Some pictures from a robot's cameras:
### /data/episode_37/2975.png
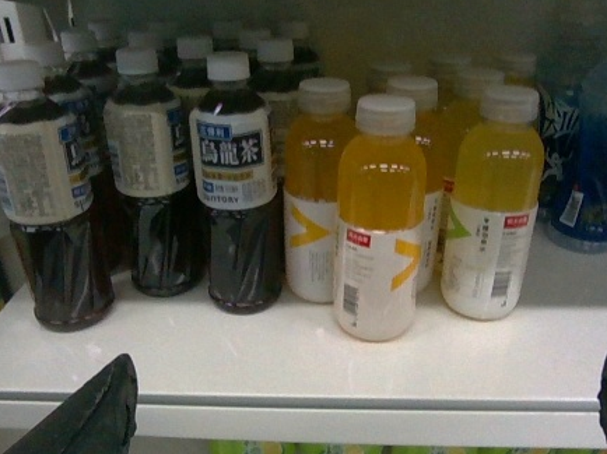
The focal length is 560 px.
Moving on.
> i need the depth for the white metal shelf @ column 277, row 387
40.0 centimetres
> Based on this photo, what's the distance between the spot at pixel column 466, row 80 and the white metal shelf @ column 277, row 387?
29.0 centimetres
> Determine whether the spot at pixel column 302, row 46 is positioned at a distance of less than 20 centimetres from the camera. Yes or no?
No
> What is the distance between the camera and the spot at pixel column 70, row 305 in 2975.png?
44.5 centimetres
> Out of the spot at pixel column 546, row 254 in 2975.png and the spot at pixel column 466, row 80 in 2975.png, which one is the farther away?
The spot at pixel column 546, row 254 in 2975.png
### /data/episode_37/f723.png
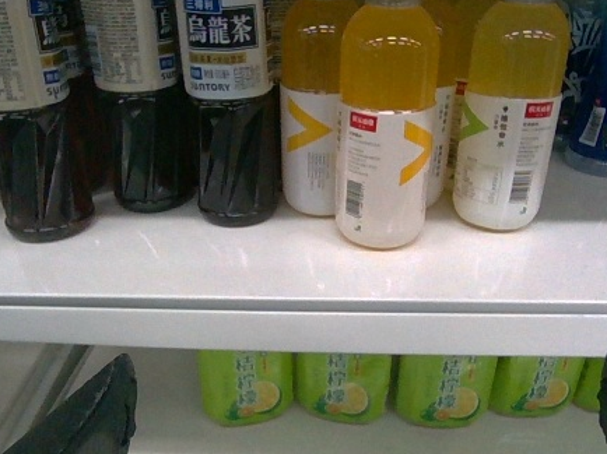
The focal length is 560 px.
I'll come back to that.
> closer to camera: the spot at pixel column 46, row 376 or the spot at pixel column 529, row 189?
The spot at pixel column 529, row 189
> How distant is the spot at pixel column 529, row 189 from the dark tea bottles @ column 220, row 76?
23.2 centimetres
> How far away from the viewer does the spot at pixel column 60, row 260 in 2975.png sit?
42.7 centimetres
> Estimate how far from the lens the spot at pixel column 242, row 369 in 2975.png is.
41.6 centimetres
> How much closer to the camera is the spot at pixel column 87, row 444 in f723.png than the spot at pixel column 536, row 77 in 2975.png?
50.7 centimetres
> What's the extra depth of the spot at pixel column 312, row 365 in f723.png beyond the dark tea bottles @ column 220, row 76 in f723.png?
18.2 centimetres
